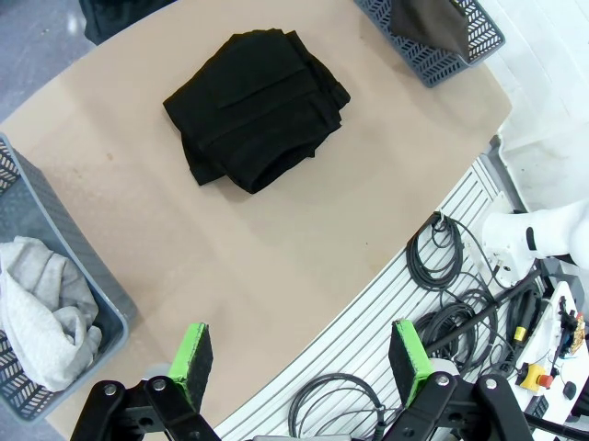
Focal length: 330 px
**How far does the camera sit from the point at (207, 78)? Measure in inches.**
16.6 inches.

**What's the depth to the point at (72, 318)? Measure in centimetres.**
29.1 centimetres.

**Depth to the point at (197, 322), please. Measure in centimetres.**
44.3 centimetres.

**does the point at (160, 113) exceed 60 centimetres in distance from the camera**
Nope.

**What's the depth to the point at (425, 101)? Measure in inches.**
23.6 inches.

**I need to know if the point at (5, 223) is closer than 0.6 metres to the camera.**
Yep.

